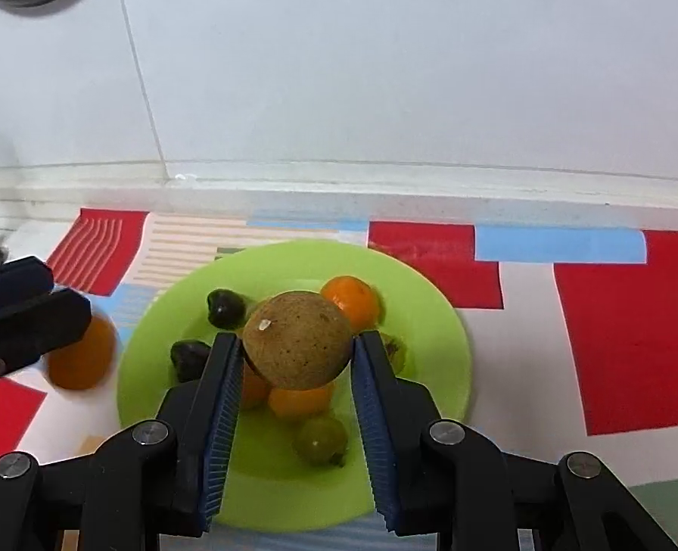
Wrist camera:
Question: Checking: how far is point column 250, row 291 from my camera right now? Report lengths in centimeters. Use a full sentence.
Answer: From where the picture was taken, point column 250, row 291 is about 33.4 centimeters away.

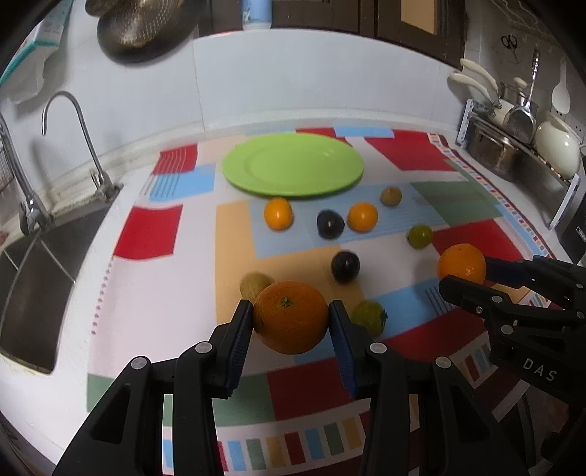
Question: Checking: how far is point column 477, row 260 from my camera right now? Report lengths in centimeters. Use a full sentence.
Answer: From where the picture was taken, point column 477, row 260 is about 12.0 centimeters away.

